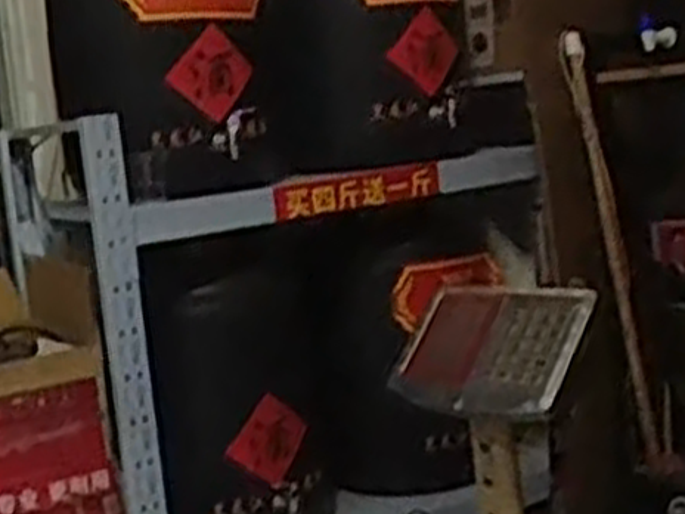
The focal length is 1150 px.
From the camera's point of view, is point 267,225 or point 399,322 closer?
point 267,225

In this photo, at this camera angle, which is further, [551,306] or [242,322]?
[242,322]

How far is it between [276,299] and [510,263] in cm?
39.5

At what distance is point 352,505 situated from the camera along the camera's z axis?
1.911 meters

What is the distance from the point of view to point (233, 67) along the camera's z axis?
1523 millimetres

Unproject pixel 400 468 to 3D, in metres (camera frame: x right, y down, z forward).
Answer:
(0.092, 0.335, 1.849)

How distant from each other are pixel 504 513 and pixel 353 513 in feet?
1.836

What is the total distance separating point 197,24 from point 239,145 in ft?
0.562

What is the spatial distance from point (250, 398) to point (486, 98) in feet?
2.083

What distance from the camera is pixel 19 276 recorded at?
69.34 inches

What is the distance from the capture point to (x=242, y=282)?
5.629 ft

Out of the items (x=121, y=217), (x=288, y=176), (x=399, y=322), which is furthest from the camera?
(x=399, y=322)

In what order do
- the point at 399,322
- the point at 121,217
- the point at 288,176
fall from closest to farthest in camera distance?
the point at 121,217
the point at 288,176
the point at 399,322

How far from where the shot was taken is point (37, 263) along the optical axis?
1706 mm

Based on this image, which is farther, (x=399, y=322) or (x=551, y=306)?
(x=399, y=322)

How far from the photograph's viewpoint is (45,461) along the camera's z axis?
1.468 meters

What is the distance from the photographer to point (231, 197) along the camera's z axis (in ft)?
5.161

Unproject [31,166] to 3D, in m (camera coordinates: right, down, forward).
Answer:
(-0.468, -0.136, 1.713)

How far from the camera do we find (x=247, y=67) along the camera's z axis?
1.526 m

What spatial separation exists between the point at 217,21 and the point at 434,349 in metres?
0.523

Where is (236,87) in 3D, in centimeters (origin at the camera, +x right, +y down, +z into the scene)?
(-14.1, -22.5, 152.3)

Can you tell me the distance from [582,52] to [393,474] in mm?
716

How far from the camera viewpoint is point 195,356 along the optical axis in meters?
1.756
